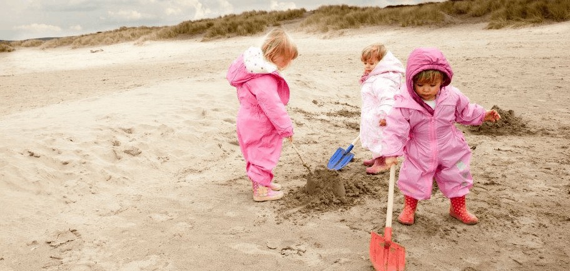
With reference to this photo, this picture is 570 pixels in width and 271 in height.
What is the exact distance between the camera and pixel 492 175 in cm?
423

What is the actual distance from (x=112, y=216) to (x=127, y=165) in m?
1.03

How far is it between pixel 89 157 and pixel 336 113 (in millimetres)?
3812

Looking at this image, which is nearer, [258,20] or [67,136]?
[67,136]

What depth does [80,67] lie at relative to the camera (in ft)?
51.5

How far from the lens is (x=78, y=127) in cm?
516

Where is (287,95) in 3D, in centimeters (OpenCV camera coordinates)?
(2, -34, 380)

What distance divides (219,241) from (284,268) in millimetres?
598

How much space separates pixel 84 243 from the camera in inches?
127

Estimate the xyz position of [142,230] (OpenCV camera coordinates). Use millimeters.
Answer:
(-1079, 719, 3418)

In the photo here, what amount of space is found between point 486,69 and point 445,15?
22.7 ft

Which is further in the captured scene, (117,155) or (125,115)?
(125,115)

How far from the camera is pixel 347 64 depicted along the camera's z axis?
11.0 meters

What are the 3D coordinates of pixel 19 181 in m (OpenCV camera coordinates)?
(-2.31, 0.40, 3.92)

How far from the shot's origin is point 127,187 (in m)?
4.25

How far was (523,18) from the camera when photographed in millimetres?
12758

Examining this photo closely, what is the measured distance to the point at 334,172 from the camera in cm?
388

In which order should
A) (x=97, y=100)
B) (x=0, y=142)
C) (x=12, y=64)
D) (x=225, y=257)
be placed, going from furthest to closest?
(x=12, y=64) > (x=97, y=100) > (x=0, y=142) > (x=225, y=257)

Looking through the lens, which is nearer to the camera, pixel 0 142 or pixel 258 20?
pixel 0 142

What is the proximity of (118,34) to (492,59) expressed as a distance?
23064 millimetres

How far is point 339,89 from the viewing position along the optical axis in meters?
8.59

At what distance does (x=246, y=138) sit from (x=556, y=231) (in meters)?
2.39

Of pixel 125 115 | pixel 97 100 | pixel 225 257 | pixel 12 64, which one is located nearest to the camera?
pixel 225 257
